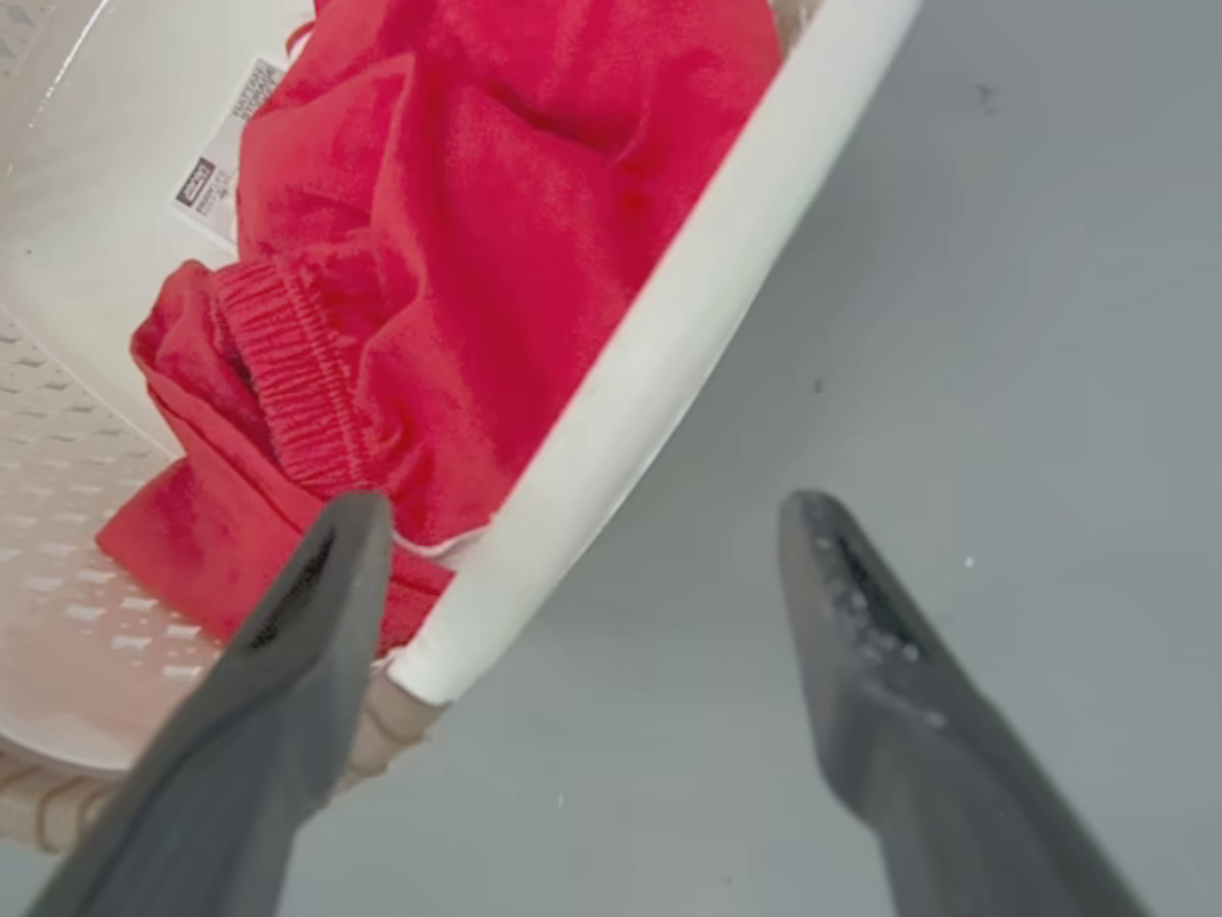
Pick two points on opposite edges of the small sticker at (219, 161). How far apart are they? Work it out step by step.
Actual size ≈ 5.5 cm
Opposite edges: (201, 225), (249, 65)
Size in the image = √((249 − 201)² + (225 − 65)²) = 167 px
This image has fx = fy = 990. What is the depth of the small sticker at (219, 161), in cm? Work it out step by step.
Distance from the camera = focal length × actual size ÷ size in the image = 990 × 5.5 ÷ 167 = 32.6 cm
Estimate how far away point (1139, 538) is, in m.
0.25
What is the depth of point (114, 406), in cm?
30.1
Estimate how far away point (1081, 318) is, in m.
0.26
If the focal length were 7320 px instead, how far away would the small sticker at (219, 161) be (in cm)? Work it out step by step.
Distance from the camera = focal length × actual size ÷ size in the image = 7320 × 5.5 ÷ 167 = 241.1 cm
